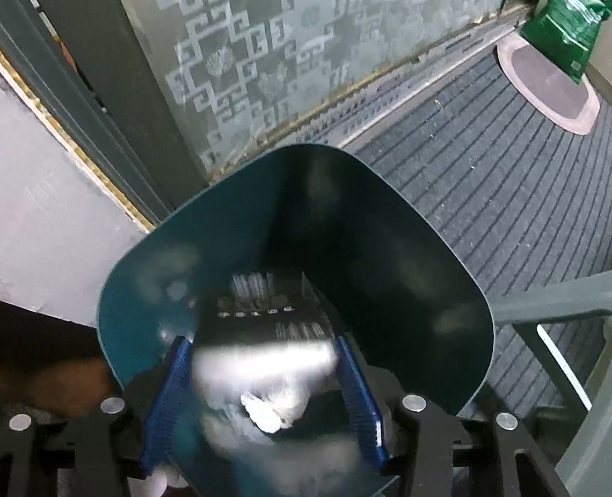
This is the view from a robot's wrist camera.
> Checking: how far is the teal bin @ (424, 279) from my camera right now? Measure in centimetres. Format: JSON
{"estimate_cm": 24.6}
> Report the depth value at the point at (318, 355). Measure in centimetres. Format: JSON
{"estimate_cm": 9.9}
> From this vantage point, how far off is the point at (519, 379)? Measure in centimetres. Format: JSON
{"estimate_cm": 44.4}
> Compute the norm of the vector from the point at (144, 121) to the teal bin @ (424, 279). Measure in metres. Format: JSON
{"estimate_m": 0.257}
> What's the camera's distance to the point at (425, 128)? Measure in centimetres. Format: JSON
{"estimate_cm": 59.9}
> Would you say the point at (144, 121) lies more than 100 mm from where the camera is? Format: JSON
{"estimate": true}
